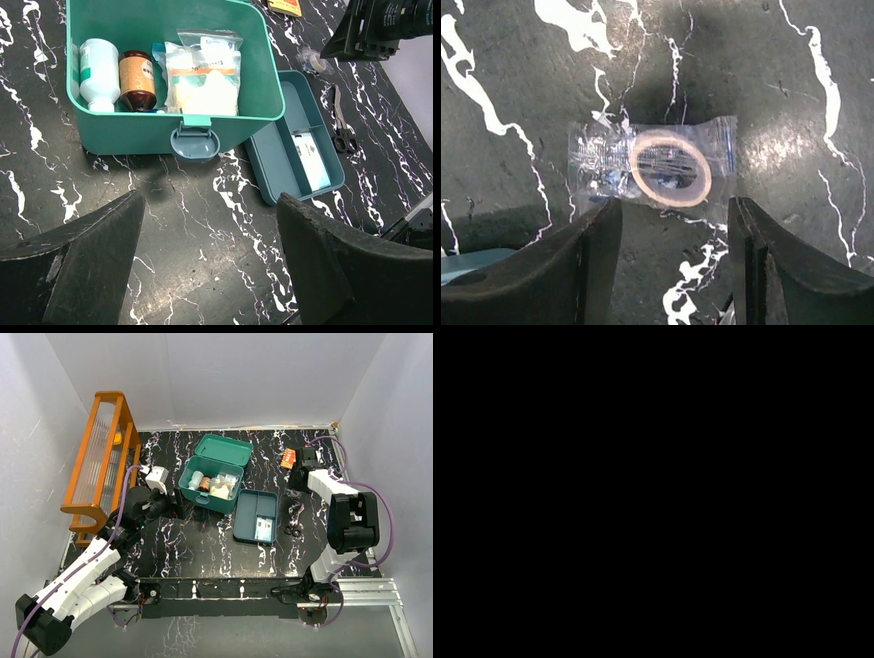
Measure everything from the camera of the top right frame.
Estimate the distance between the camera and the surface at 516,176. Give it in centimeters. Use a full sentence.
The depth of the surface at 516,176 is 19.2 cm.
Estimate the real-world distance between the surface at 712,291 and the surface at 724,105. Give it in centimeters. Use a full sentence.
The real-world distance between the surface at 712,291 and the surface at 724,105 is approximately 9.4 cm.
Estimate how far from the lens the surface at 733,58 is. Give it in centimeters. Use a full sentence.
The z-distance from the camera to the surface at 733,58 is 16.8 cm.
